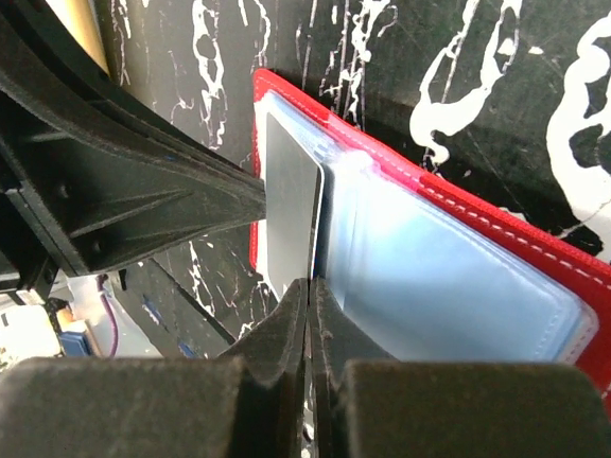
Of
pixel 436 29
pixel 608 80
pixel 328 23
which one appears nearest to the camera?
pixel 608 80

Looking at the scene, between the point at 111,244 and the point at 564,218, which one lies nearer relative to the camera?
the point at 564,218

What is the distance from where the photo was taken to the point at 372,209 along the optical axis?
12.2 centimetres

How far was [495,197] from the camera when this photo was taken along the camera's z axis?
116 millimetres

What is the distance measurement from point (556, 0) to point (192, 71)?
171 millimetres

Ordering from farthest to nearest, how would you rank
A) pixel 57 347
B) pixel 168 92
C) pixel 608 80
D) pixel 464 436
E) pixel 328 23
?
1. pixel 57 347
2. pixel 168 92
3. pixel 328 23
4. pixel 608 80
5. pixel 464 436

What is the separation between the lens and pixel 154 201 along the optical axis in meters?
0.17

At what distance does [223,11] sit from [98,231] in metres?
0.11

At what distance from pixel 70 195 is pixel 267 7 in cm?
10.4

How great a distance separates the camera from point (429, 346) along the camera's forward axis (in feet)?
0.39

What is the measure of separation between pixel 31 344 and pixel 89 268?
104.0 cm

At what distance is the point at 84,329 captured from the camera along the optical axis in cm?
77.0

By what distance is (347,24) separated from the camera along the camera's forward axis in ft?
0.45

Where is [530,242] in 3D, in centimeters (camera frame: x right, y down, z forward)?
(5.3, 0.3, 9.6)

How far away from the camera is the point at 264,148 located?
172 mm

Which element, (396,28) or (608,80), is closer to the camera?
(608,80)

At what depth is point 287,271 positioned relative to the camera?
0.17 m

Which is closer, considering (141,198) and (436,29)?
(436,29)

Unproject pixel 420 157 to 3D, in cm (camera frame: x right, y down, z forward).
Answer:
(3.6, -2.3, 13.1)

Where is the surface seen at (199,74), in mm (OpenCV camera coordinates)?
(-53, -78, 211)

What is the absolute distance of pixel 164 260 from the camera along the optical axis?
1.106ft

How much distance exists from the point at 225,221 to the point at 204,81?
0.08 meters

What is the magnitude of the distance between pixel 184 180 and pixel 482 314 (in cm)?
12.0
